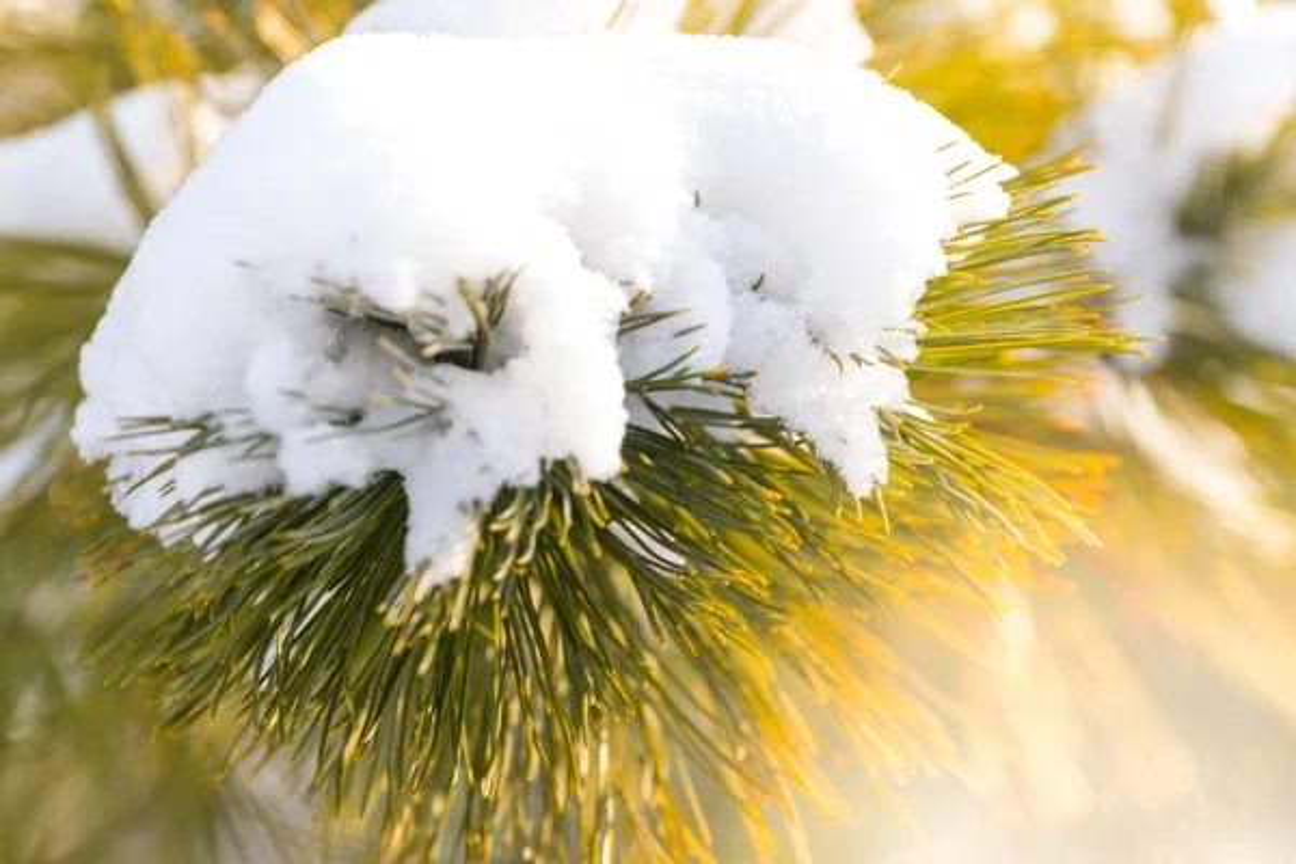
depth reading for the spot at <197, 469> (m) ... 0.300
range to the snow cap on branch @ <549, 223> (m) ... 0.289
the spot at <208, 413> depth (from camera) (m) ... 0.294
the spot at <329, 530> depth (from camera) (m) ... 0.290
